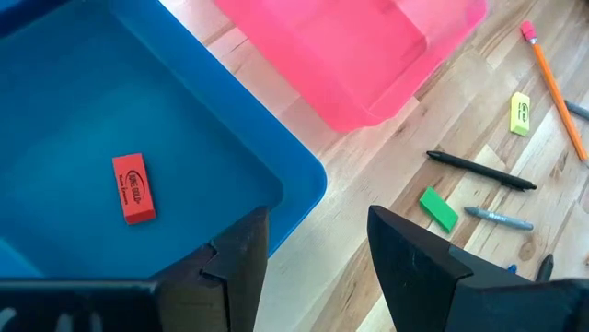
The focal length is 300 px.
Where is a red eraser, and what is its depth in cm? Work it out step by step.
Pixel: (133, 188)
Edges: (126, 155), (141, 222)
Size in the image = √((141 − 126)² + (222 − 155)²) = 69 px
True size ≈ 5.1 cm
Depth = focal length × true size ÷ size in the image = 300 × 5.1 ÷ 69 = 22.2 cm
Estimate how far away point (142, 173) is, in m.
0.222
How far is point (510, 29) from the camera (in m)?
0.381
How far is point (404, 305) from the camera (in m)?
0.080
